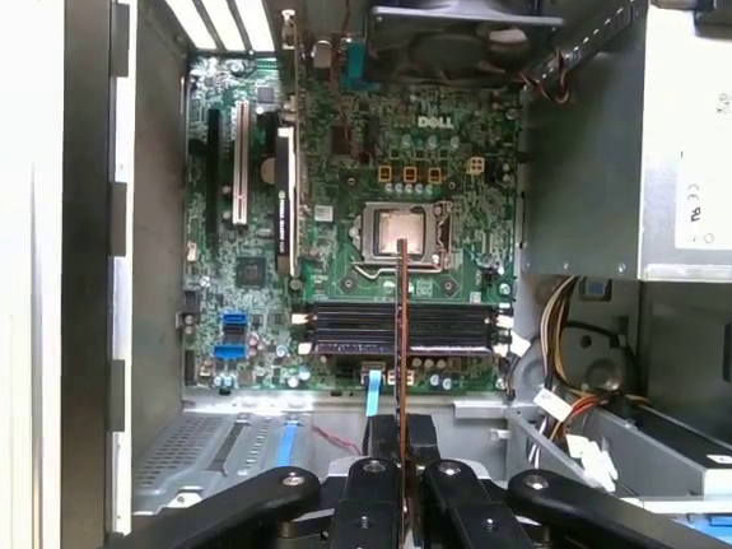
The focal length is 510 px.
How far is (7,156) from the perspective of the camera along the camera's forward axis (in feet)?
1.204

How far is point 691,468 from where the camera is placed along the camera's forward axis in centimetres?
25.5

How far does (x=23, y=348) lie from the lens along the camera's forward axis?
0.373 m

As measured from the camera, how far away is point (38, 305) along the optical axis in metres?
0.373

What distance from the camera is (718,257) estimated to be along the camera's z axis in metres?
0.245

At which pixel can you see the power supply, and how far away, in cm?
(590, 147), 29.2 cm

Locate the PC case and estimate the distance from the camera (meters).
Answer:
[93, 288], 0.213 meters

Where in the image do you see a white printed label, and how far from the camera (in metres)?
(712, 161), 0.243 metres

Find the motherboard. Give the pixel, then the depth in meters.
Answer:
(335,171), 0.374 meters

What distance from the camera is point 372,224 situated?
372mm

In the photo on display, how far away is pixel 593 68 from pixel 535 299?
0.176 metres

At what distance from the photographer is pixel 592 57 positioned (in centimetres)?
28.9

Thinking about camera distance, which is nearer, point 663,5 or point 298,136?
point 663,5

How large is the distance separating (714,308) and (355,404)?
9.94 inches

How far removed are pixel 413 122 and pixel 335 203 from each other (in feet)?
0.274

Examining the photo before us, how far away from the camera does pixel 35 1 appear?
364 millimetres

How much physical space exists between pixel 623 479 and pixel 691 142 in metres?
0.205

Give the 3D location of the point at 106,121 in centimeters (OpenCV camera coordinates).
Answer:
(-11.1, -6.5, 21.2)

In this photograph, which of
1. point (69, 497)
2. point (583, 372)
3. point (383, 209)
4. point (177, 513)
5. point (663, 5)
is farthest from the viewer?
point (583, 372)

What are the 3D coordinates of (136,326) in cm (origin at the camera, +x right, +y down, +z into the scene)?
(-13.2, 3.0, 28.8)
